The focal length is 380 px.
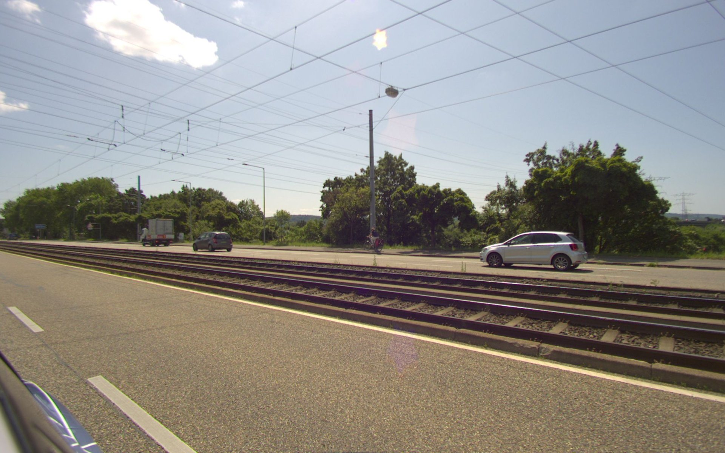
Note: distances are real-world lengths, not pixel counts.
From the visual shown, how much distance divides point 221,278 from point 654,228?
85.9 ft

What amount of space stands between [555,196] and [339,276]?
15.8 m

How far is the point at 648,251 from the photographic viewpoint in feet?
61.8

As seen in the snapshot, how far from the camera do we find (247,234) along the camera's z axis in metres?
53.8

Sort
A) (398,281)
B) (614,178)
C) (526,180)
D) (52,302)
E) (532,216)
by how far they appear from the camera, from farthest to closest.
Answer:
(532,216), (526,180), (614,178), (398,281), (52,302)

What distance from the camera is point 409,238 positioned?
116 feet

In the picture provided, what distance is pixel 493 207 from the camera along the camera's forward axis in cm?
3133

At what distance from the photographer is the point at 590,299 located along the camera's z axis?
731 centimetres

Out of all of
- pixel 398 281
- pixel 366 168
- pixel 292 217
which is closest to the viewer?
pixel 398 281

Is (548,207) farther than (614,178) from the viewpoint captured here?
Yes

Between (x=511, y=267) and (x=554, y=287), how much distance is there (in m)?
5.99

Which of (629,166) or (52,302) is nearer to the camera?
(52,302)

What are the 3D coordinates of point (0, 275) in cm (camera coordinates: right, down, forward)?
(-1318, 182, 1395)

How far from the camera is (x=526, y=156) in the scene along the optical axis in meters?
23.7

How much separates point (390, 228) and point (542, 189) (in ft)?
61.9

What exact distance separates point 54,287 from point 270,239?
3725cm

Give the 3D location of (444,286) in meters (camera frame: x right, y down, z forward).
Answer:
(2.18, 1.49, 9.39)

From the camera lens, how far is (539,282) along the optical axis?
9912mm

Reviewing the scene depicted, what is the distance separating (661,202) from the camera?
23.2 meters

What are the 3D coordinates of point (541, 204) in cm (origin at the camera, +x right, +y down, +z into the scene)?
(1155, -125, 2360)

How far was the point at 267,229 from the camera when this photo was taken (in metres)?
47.4

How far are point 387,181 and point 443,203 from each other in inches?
310

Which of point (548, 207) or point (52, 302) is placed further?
point (548, 207)
